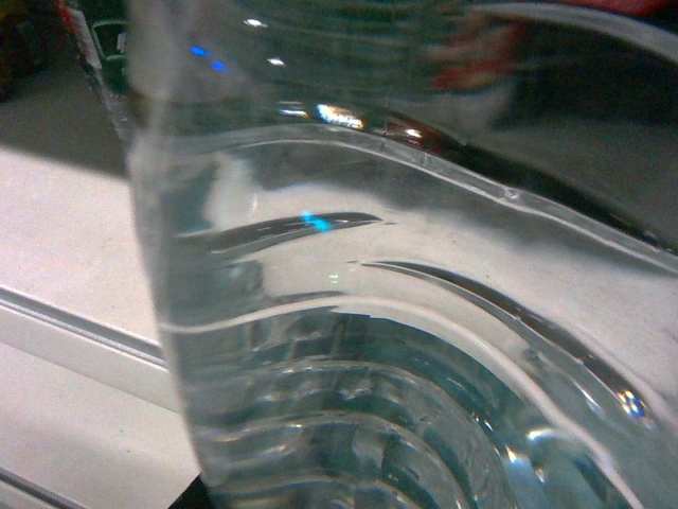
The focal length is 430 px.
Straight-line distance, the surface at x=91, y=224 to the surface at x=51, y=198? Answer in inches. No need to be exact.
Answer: 2 in.
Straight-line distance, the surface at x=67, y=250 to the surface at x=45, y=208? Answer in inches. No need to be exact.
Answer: 2 in.
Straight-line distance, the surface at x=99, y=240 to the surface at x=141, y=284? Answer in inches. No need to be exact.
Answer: 2 in.
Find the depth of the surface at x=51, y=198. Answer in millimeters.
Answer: 293 mm.
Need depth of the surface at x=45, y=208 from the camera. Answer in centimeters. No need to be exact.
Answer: 29 cm.
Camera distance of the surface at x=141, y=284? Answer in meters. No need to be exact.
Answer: 0.24 m.
